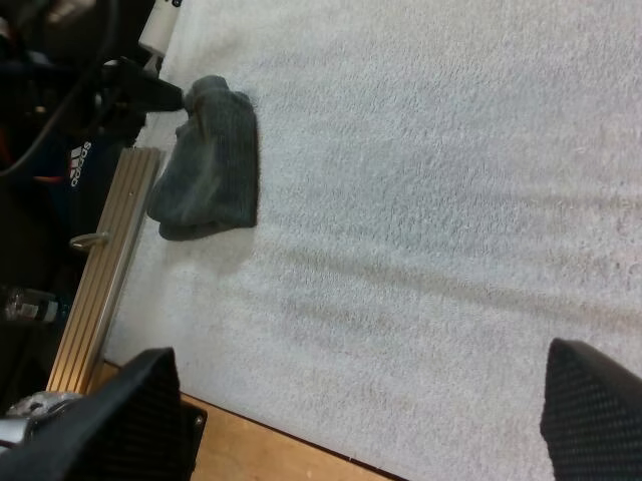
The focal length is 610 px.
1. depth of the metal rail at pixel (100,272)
0.704 meters
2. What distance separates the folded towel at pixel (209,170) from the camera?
0.570 meters
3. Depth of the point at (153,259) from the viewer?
0.623 meters
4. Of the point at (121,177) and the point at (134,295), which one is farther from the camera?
the point at (121,177)
